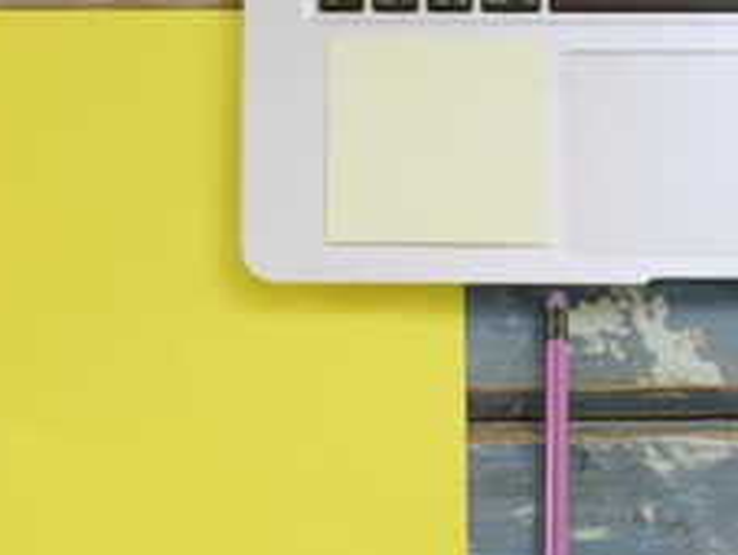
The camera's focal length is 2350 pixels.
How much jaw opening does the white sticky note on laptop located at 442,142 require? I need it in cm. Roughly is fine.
8
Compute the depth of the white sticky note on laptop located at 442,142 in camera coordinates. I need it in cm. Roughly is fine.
80
